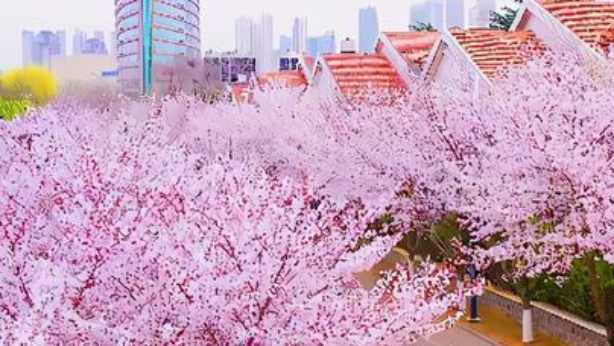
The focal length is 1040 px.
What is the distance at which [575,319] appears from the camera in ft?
85.5

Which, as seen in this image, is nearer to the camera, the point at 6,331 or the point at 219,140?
the point at 6,331

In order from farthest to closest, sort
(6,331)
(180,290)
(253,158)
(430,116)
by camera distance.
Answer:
(253,158) → (430,116) → (180,290) → (6,331)

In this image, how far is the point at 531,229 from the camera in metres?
24.1

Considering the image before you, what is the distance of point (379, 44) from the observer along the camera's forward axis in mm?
59396

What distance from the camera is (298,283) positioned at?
12.2 meters

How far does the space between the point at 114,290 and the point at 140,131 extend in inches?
1177

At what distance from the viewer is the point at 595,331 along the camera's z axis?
2473cm

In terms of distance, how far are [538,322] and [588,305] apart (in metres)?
2.36

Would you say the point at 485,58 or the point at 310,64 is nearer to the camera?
the point at 485,58

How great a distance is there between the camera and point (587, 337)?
25.2m

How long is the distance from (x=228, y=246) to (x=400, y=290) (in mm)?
2447

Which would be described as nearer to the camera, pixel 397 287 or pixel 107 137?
pixel 397 287

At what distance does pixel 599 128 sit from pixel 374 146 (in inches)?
528

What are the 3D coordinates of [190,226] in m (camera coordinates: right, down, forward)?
(-1.43, 0.67, 12.93)

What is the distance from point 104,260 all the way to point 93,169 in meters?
8.83

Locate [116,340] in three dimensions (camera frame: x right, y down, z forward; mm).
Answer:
(-2072, 1828, 11447)

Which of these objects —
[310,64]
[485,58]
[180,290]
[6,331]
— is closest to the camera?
[6,331]

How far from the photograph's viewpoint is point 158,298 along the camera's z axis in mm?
12151

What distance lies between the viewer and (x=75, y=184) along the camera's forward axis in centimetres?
2211

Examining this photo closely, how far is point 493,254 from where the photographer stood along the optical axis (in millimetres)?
24335

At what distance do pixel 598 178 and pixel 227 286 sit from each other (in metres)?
12.5

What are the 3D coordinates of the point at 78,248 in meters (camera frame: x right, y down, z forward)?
(-2.86, 0.94, 13.24)
